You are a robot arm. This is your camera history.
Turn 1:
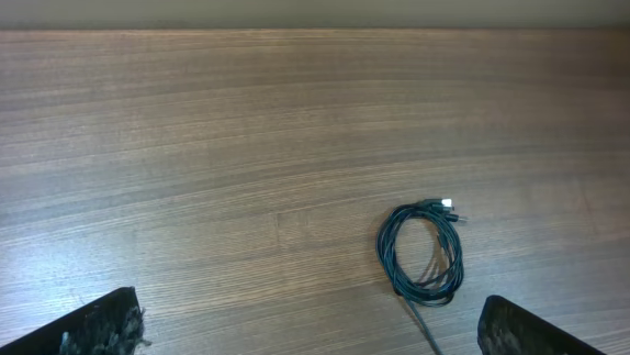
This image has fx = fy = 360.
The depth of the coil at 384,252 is 440 mm.
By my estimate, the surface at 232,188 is 444 mm from the camera.
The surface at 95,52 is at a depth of 468 mm.
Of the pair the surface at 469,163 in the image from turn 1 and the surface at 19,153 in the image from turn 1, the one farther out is the surface at 469,163 in the image from turn 1.
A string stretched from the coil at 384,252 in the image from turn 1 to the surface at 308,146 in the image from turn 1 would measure 169 mm.
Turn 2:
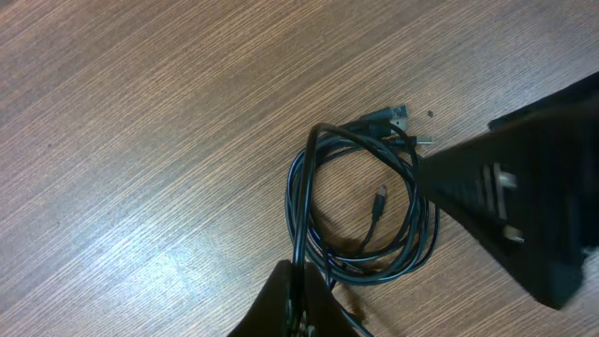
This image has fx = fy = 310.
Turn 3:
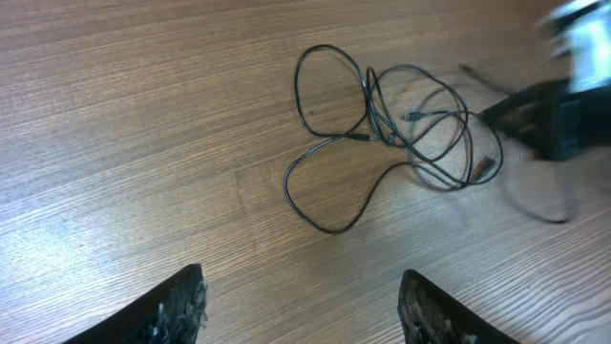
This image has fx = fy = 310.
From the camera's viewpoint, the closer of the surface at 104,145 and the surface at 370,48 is the surface at 104,145.
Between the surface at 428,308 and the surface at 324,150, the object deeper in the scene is the surface at 324,150.
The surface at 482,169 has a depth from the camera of 433 mm.
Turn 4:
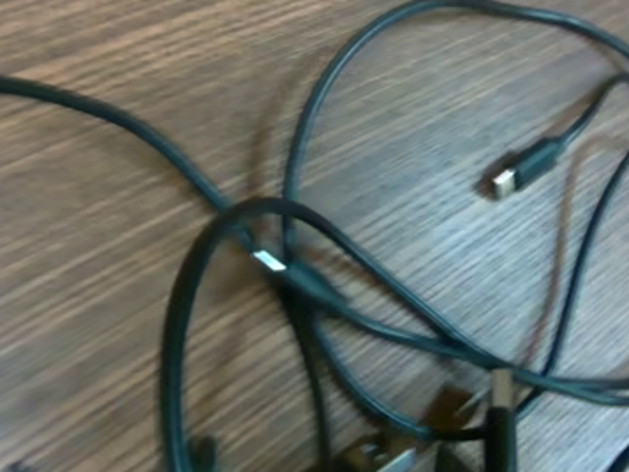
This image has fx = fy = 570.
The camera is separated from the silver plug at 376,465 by 129 mm.
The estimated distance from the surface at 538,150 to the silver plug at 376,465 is 103 mm.
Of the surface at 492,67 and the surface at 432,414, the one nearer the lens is the surface at 432,414.
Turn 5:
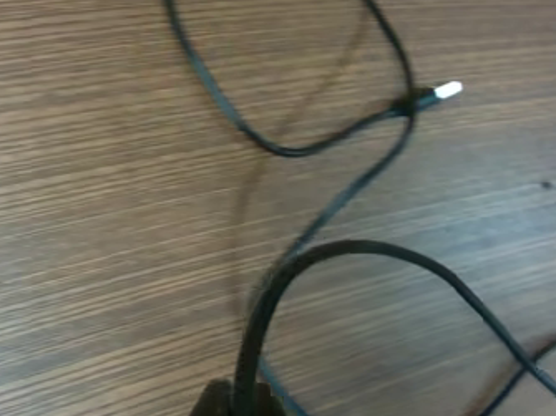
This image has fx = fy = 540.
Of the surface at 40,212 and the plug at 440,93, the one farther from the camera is the plug at 440,93.
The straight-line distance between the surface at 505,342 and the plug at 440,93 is 114 mm.
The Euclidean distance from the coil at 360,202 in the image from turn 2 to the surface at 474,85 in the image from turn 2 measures 136 mm.
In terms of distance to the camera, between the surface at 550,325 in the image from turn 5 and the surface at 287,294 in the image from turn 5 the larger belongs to the surface at 550,325 in the image from turn 5.
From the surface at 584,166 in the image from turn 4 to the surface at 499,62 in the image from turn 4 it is 44 mm.
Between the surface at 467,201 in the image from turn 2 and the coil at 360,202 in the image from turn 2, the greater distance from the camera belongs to the coil at 360,202 in the image from turn 2.
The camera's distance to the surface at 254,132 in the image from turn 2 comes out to 260 mm.
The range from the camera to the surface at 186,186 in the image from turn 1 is 434 mm.
